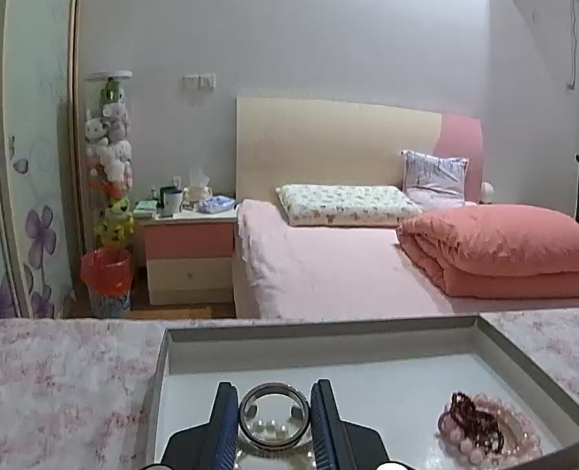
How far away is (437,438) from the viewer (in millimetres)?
284

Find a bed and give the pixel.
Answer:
[345,262]

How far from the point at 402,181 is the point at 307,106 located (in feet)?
2.252

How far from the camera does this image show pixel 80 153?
6.718 ft

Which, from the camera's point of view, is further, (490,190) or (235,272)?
(490,190)

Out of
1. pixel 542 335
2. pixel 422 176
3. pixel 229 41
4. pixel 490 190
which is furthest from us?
pixel 490 190

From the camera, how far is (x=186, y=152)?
7.285ft

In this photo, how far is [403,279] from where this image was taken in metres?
1.408

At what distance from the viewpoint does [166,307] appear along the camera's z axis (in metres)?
2.046

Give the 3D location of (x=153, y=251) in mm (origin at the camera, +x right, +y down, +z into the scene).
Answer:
(-658, 69, 1980)

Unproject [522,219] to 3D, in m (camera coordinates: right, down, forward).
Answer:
(0.827, -0.076, 1.347)

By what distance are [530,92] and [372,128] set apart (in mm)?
1266

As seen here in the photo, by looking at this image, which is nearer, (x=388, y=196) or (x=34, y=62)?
(x=34, y=62)

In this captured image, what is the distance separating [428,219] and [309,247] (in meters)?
0.465

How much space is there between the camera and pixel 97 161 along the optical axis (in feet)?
6.398

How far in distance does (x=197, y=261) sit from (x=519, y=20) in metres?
2.592

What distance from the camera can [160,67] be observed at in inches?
81.58

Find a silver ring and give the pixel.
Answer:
(274, 416)

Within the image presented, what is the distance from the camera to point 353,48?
87.38 inches

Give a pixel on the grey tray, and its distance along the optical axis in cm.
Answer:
(538, 385), 31.6 cm
